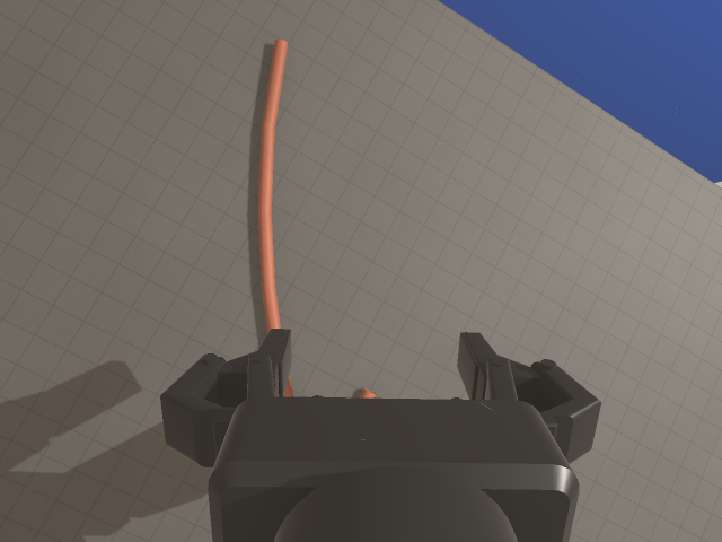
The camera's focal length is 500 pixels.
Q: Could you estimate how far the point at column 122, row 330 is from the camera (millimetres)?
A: about 225 mm
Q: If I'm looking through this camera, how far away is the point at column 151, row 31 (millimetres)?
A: about 233 mm
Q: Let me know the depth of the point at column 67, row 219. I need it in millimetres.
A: about 223 mm
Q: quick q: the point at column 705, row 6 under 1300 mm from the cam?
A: yes
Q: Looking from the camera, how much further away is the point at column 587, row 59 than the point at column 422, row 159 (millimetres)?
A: about 495 mm
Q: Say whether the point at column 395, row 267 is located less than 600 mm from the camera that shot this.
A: yes
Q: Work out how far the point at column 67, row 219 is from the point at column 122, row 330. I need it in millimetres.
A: about 55 mm
